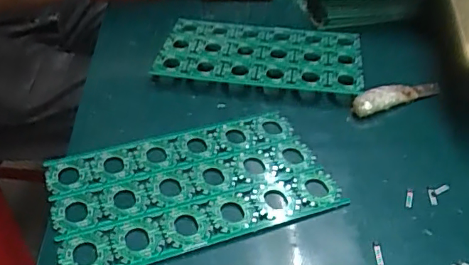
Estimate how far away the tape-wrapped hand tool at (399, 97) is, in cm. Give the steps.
Edges: (351, 110), (437, 83)
Real span across the line of sight ≈ 8.6 cm
Span in the image = √((437 - 351)² + (110 - 83)²) = 90 px
Focal length ≈ 500 px
Depth = focal length · real span / span in the image = 500 · 8.6 / 90 = 47.8 cm
